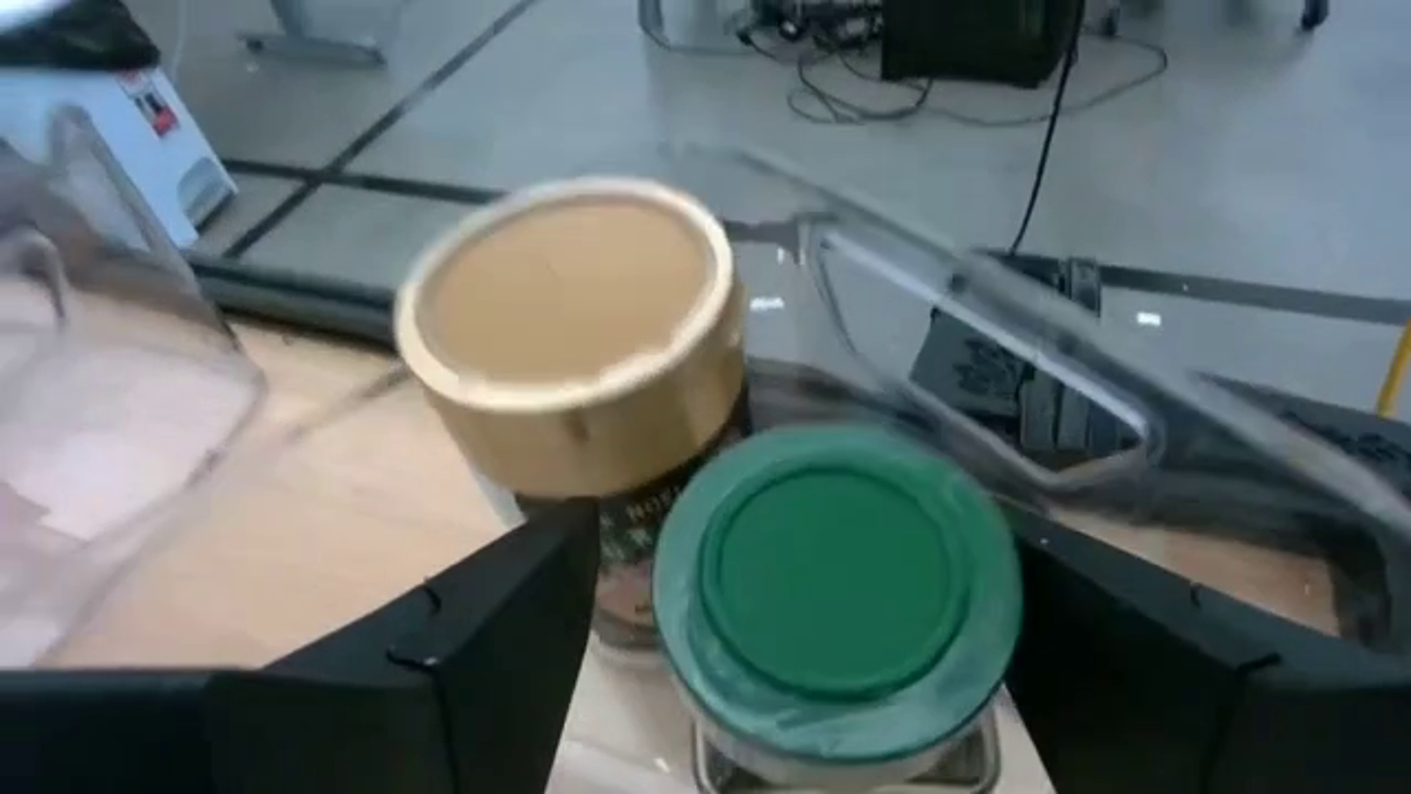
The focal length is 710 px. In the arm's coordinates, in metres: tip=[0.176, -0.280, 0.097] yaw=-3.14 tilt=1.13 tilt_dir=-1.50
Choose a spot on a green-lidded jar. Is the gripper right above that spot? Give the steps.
Green-lidded jar: at (834, 596)
Spot straight below the gripper: (777, 520)
Gap right in the image ≈ 0.007 m
Gap up in the image ≈ -0.022 m
Image right, in the arm's axes = (cos(yaw), sin(yaw)) = (cos(-3.14), sin(-3.14)) = (-1.000, -0.002)
Image up, in the arm's axes = (-sin(yaw), cos(yaw)) = (0.002, -1.000)
Move = gap right · image right + gap up · image up = 0.007 · (-1.000, -0.002) + (-0.022) · (0.002, -1.000) = (-0.007, 0.022) m
New position = tip + move = (0.176, -0.280) + (-0.007, 0.022) = (0.169, -0.258) m
Length of the move = √((-0.007)² + 0.022²) = 0.023 m
Lined up (within 0.02 m)? 0.023 ≥ 0.02, so no
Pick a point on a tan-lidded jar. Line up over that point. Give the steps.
Tan-lidded jar: at (578, 309)
Spot straight below the gripper: (777, 520)
Gap right in the image ≈ -0.029 m
Gap up in the image ≈ 0.028 m
Image right, in the arm's axes = (cos(yaw), sin(yaw)) = (cos(-3.14), sin(-3.14)) = (-1.000, -0.002)
Image up, in the arm's axes = (-sin(yaw), cos(yaw)) = (0.002, -1.000)
Move = gap right · image right + gap up · image up = -0.029 · (-1.000, -0.002) + 0.028 · (0.002, -1.000) = (0.029, -0.028) m
New position = tip + move = (0.176, -0.280) + (0.029, -0.028) = (0.205, -0.308) m
Length of the move = √(0.029² + (-0.028)²) = 0.040 m
Lined up already (within 0.02 m)? 0.040 ≥ 0.02, so no
